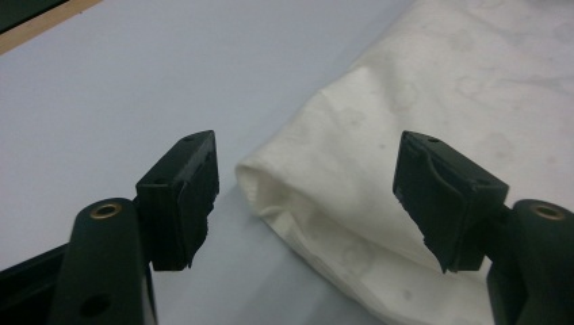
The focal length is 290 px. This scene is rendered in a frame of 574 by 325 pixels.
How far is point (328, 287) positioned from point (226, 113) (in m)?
0.120

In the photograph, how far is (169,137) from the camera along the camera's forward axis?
183 millimetres

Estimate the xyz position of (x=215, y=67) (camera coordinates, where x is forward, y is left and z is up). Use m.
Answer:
(0.218, 0.053, 0.071)

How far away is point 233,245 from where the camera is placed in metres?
0.139

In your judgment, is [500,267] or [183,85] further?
[183,85]

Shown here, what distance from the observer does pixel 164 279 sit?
5.24 inches

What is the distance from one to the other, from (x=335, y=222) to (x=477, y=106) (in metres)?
0.101

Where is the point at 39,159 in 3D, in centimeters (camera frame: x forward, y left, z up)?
(18.5, 15.7, 0.2)

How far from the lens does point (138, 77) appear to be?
0.221 m

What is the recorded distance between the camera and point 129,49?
0.245 meters

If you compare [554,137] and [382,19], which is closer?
[554,137]

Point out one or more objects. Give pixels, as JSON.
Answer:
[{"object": "garment", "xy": [418, 81]}]

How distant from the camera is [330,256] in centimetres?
12.7

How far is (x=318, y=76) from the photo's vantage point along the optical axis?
0.195m

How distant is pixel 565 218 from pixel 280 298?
9.8 cm

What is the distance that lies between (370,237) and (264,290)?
0.051 m

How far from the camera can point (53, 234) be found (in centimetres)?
15.2

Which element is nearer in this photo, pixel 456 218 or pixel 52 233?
pixel 456 218
